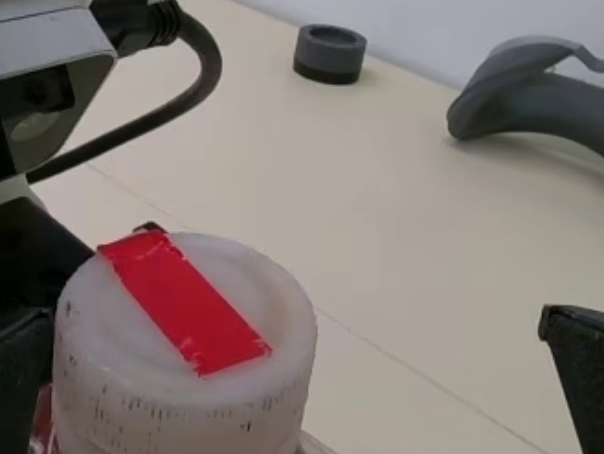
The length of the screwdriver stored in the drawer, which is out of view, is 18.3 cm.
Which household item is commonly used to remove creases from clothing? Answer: An iron
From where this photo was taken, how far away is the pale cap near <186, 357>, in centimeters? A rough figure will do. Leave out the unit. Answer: 10
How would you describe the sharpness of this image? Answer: Somewhat soft and slightly blurry
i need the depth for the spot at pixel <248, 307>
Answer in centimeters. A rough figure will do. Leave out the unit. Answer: 11
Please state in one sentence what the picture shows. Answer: The picture shows a whitish, translucent cap with a strip of tape across its top close to the camera, with a small dark ring-shaped object and a grey curved object on a pale surface behind it.
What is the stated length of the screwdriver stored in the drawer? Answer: 18.3 cm
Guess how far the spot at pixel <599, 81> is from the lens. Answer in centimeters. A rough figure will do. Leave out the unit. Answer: 59
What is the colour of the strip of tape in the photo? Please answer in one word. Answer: Red
